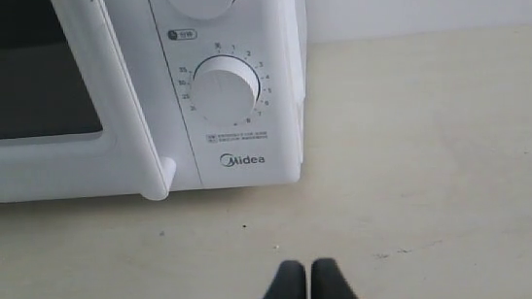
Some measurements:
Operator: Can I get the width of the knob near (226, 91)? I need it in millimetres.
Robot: About 49 mm.
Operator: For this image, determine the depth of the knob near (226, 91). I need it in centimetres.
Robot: Close to 32.7 cm.
